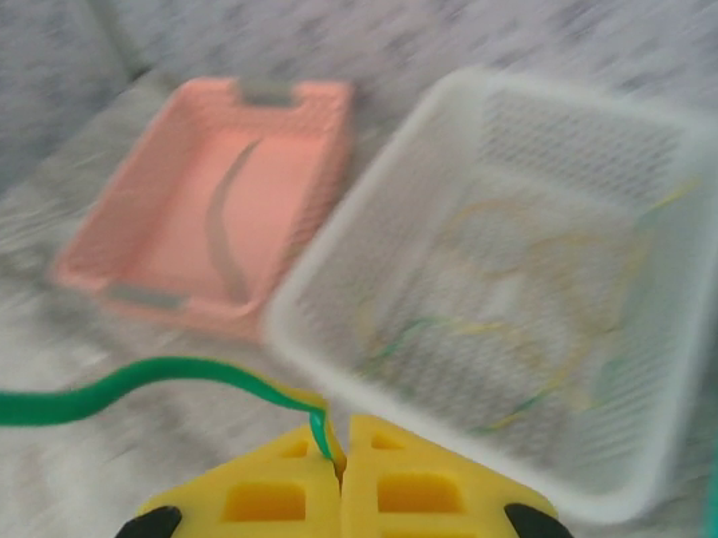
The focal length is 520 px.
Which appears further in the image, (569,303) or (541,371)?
(569,303)

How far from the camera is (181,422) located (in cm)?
45.3

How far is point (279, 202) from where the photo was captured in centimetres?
58.4

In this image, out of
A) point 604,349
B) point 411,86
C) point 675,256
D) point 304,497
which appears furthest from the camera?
point 411,86

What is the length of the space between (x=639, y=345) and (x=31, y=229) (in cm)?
65.6

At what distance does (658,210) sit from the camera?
0.47 metres

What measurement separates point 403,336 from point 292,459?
1.292ft

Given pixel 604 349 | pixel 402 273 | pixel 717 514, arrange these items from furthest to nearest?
1. pixel 402 273
2. pixel 604 349
3. pixel 717 514

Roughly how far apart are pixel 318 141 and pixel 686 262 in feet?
1.31

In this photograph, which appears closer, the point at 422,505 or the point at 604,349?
the point at 422,505

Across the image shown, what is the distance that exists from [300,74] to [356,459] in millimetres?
653

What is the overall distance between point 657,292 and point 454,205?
20.5 centimetres

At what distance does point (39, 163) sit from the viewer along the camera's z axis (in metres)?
0.69

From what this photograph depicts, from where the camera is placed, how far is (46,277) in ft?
1.86

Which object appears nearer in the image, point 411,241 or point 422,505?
point 422,505

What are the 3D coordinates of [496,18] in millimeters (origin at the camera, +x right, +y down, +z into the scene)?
(127, -233, 480)

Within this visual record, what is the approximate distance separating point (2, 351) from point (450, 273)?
0.46 m

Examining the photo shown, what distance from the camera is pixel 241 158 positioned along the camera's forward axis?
63.4cm

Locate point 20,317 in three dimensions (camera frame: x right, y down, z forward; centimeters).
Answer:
(-36.1, 5.2, 54.1)

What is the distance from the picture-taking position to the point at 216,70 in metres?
0.74

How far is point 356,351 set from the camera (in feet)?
1.51

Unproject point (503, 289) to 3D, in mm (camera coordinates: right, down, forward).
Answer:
(130, 18, 482)

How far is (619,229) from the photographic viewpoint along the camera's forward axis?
49.6 centimetres
